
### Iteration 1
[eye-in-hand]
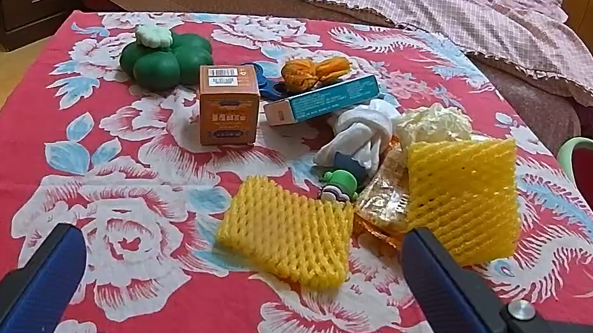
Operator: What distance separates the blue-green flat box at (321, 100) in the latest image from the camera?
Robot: 30.3 centimetres

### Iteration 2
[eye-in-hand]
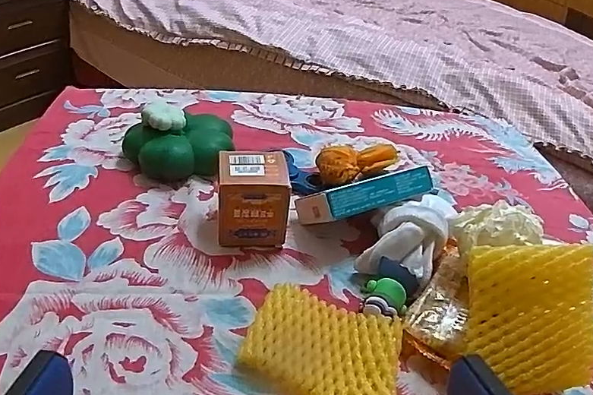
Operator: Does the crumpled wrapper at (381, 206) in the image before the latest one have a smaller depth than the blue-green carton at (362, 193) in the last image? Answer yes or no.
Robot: yes
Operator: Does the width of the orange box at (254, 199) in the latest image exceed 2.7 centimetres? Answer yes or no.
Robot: yes
